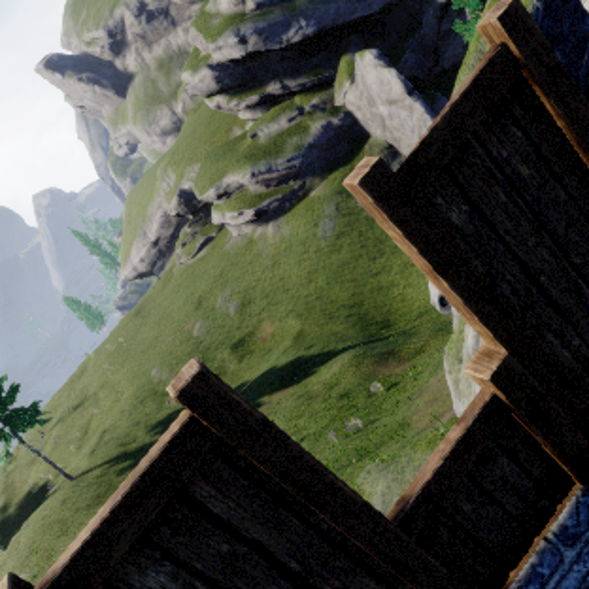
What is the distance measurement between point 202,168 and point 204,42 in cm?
1075

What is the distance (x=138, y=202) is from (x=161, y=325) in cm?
2157

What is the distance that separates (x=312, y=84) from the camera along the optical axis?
48887 mm

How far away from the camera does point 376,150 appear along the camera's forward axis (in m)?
46.3

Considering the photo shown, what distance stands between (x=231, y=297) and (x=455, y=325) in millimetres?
35133

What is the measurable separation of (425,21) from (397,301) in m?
23.7

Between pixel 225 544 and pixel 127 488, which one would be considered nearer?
pixel 127 488

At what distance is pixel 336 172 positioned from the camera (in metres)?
47.2

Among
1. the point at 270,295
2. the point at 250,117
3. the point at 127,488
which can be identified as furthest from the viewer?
the point at 250,117

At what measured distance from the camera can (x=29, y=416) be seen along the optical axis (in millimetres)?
38120

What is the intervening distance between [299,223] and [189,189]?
1745 cm

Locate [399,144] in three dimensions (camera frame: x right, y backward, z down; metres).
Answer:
(7.68, -45.31, -11.44)

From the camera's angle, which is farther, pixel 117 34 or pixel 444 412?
pixel 117 34

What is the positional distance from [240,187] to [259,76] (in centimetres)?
956

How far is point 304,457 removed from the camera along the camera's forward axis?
2.51 metres

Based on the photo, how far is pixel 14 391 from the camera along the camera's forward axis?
39.0 meters

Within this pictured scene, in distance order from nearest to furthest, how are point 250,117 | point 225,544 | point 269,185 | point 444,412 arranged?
point 225,544
point 444,412
point 269,185
point 250,117

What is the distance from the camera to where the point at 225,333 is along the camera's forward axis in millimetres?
44389

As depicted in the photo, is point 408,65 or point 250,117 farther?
point 250,117

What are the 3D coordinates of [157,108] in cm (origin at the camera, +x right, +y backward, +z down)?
(-1755, -7424, -2378)

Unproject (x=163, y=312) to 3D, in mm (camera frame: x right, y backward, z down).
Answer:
(-12027, -53986, 1410)

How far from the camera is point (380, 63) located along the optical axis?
41.4 meters

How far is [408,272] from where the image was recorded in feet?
123
